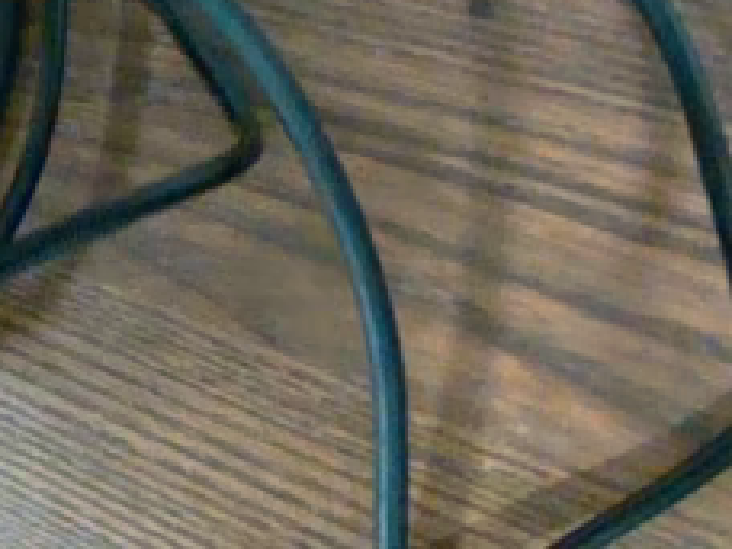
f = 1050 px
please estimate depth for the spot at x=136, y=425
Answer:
5.5 inches, roughly.
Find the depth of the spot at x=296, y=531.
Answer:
5.3 inches from the camera.
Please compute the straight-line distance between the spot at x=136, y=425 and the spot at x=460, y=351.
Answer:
My estimate is 1.7 inches.
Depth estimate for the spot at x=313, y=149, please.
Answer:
The spot at x=313, y=149 sits about 5.4 inches away.
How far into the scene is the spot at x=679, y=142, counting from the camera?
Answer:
It's about 5.6 inches away.
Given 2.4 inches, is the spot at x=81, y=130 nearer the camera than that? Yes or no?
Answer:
No
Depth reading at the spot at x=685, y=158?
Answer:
Maybe 5.5 inches.
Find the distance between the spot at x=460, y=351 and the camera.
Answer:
It's about 5.4 inches away.
